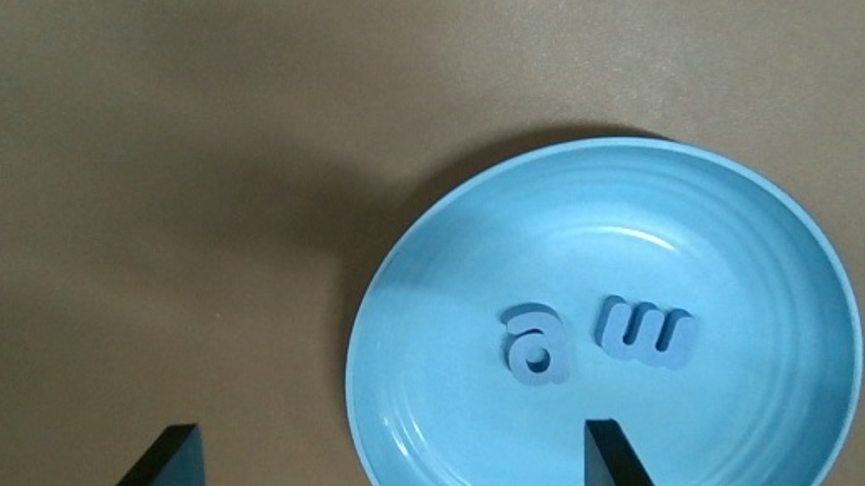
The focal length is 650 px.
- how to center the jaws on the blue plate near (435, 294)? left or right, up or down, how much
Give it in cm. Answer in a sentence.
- Slide 1.1cm to the right and 1.1cm up.
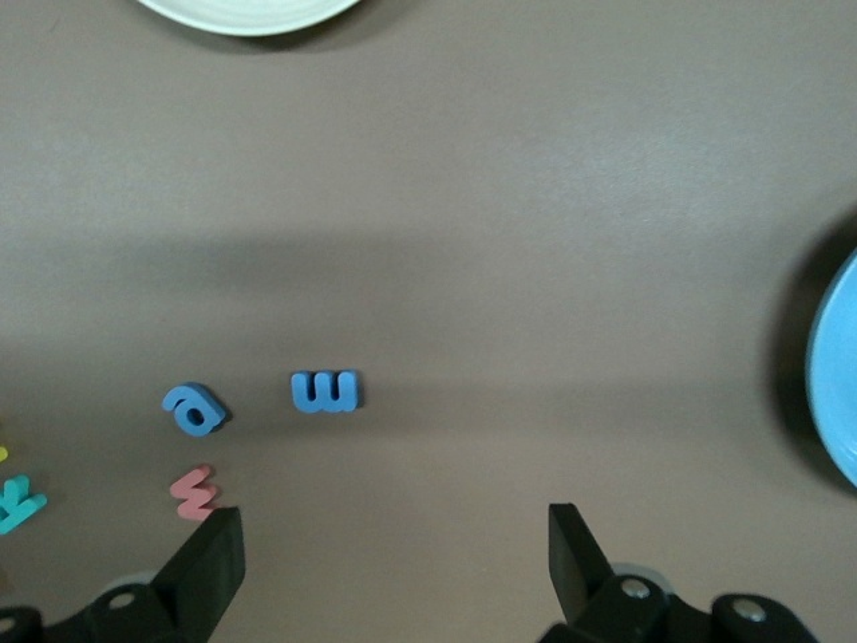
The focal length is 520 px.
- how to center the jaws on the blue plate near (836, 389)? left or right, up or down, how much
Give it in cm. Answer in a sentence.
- Slide 23.6cm to the right and 0.9cm up.
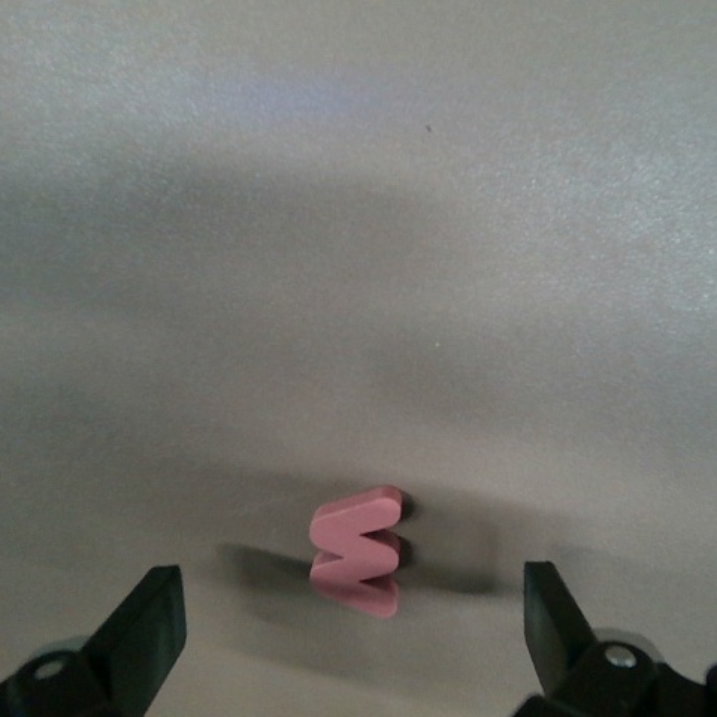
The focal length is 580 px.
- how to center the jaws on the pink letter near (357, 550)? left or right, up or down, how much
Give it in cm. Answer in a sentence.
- Slide 0.1cm to the right and 1.1cm up.
